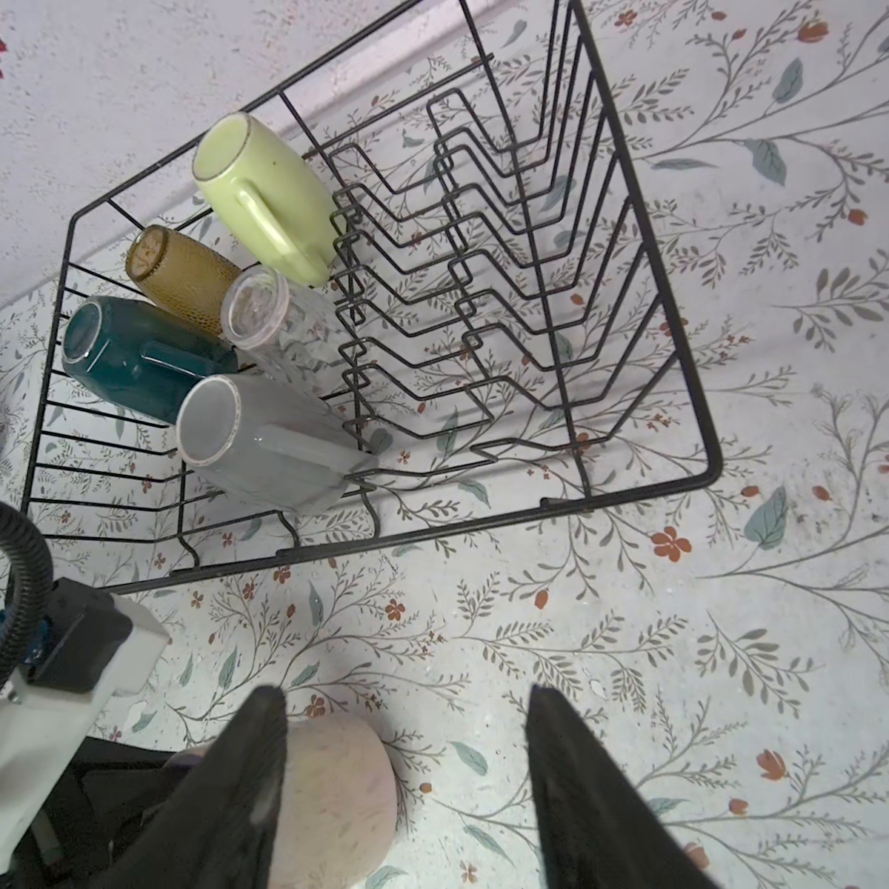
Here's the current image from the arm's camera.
How much should the claw move across and up or down to aim at the lime-green mug in inches? Answer: 4.2 in left and 3.1 in up
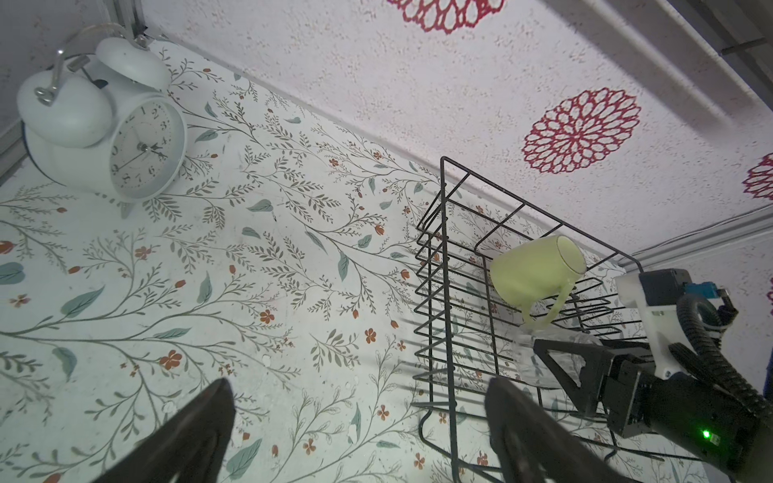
How much should the claw move across and up or down to aim at the white twin-bell alarm clock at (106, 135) in inches? Answer: 7.8 in left and 2.4 in up
